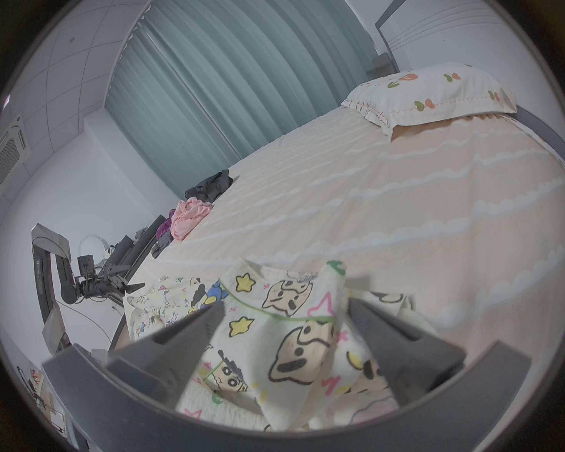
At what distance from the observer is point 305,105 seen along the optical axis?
3.610 feet

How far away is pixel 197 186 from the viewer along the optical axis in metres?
0.66

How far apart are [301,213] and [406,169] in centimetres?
16.4

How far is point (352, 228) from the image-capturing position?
0.504 feet

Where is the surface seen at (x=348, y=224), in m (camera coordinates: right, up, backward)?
(0.073, 0.001, -0.160)

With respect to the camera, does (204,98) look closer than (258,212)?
No

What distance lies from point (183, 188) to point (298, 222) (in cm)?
263.2

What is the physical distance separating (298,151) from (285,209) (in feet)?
1.05

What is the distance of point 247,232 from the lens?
278 mm

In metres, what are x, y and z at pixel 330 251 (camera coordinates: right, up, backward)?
(0.049, -0.026, -0.152)

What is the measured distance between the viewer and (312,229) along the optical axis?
184 mm

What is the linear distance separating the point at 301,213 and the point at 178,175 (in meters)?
2.53

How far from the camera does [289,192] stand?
300mm

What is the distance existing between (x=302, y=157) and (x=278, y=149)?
338 mm

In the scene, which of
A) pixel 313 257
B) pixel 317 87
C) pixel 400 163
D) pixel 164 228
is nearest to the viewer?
pixel 313 257

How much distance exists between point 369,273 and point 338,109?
3.246 ft

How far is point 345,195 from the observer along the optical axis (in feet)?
0.65

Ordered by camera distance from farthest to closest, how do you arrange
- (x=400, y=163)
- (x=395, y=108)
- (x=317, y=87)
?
1. (x=317, y=87)
2. (x=395, y=108)
3. (x=400, y=163)

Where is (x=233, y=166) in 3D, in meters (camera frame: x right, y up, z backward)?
(-0.447, 0.546, -1.308)

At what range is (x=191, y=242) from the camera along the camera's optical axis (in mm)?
438

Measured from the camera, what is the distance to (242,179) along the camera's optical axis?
25.19 inches

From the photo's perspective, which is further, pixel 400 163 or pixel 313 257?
pixel 400 163

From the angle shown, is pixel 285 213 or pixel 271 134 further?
pixel 271 134
